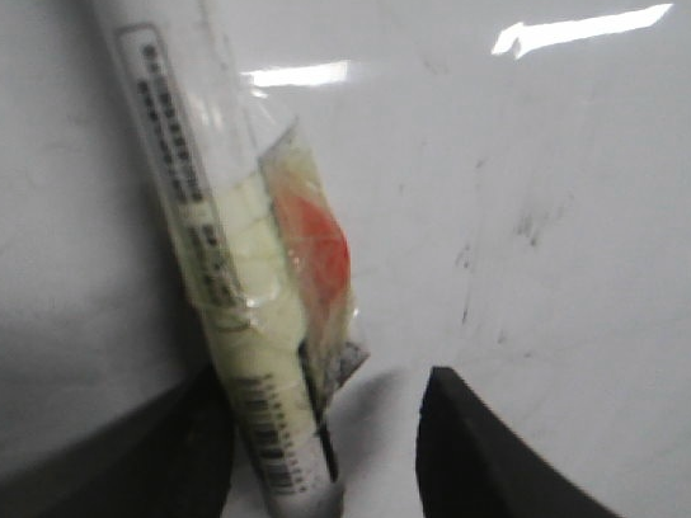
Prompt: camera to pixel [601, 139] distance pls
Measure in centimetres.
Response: Somewhere near 13.1 centimetres.

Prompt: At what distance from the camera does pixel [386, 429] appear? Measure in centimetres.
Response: It's 13.6 centimetres away.

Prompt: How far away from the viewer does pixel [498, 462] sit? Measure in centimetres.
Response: That's 8.3 centimetres.

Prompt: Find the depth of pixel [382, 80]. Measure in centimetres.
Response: 10.8 centimetres, roughly.

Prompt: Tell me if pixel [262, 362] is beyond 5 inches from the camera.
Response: nope

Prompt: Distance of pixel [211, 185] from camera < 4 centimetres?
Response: nope

